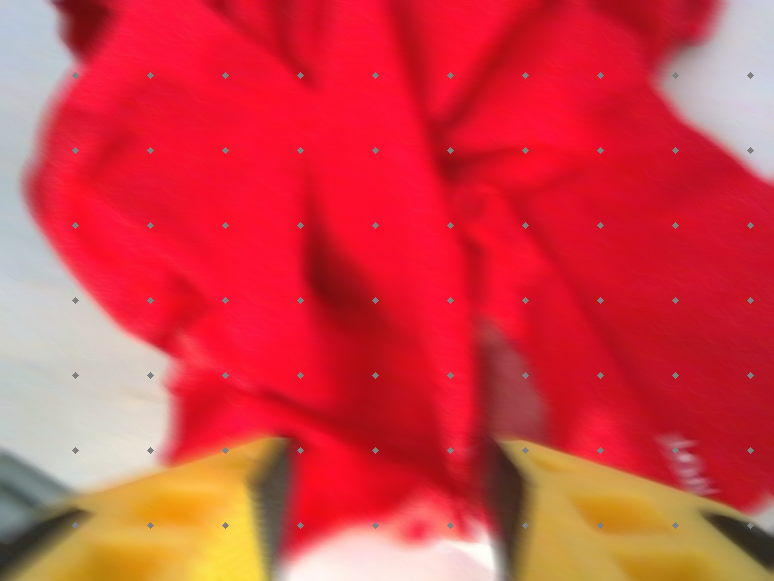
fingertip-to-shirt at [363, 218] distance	10 centimetres
